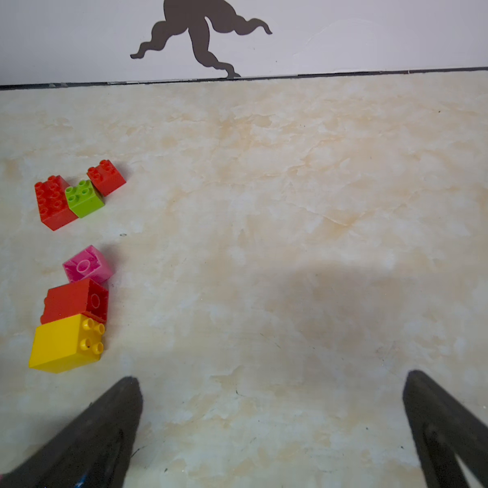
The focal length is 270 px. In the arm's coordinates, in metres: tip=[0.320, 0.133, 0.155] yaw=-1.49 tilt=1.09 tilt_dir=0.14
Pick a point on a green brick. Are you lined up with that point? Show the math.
Green brick: pixel (83, 199)
Where the gripper would land, going straight down: (294, 422)
Error right in the image: about -0.242 m
Error up in the image: about 0.206 m
Image right, in the arm's axes = (cos(yaw), sin(yaw)) = (cos(-1.49), sin(-1.49)) = (0.081, -0.997)
Image up, in the arm's axes = (-sin(yaw), cos(yaw)) = (0.997, 0.081)
Move = error right * image right + error up * image up = -0.242 * (0.081, -0.997) + 0.206 * (0.997, 0.081) = (0.186, 0.258) m
New position = tip + move = (0.320, 0.133) + (0.186, 0.258) = (0.506, 0.391) m
Length of the move = sqrt(0.186^2 + 0.258^2) = 0.318 m
Lined up (within 0.02 m)? 0.318 >= 0.02, so no
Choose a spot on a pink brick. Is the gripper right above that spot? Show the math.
Pink brick: pixel (88, 265)
Where the gripper would land, going straight down: (294, 422)
Error right in the image: about -0.200 m
Error up in the image: about 0.122 m
Image right, in the arm's axes = (cos(yaw), sin(yaw)) = (cos(-1.49), sin(-1.49)) = (0.081, -0.997)
Image up, in the arm's axes = (-sin(yaw), cos(yaw)) = (0.997, 0.081)
Move = error right * image right + error up * image up = -0.200 * (0.081, -0.997) + 0.122 * (0.997, 0.081) = (0.105, 0.209) m
New position = tip + move = (0.320, 0.133) + (0.105, 0.209) = (0.425, 0.342) m
Length of the move = sqrt(0.105^2 + 0.209^2) = 0.234 m
Lined up (within 0.02 m)? 0.234 >= 0.02, so no
